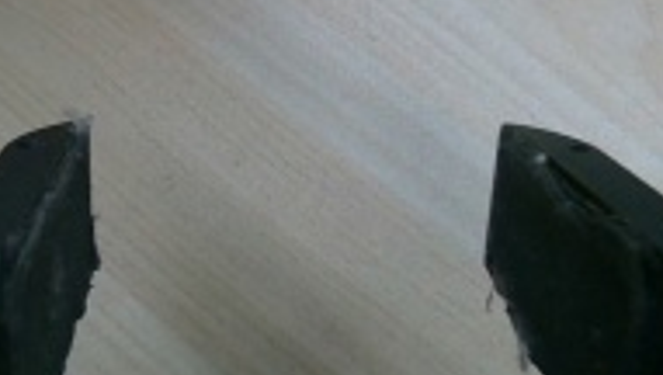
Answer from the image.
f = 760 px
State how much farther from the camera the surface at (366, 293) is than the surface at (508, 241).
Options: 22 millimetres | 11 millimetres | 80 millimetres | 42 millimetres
42 millimetres
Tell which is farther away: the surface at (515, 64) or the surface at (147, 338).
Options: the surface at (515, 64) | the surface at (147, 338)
the surface at (515, 64)
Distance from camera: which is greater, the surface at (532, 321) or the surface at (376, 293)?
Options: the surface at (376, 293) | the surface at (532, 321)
the surface at (376, 293)
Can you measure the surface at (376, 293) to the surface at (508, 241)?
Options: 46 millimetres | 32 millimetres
46 millimetres
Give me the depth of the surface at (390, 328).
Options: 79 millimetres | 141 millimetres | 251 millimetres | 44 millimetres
141 millimetres
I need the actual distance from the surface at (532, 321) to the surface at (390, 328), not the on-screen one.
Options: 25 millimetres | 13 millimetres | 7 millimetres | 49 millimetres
49 millimetres
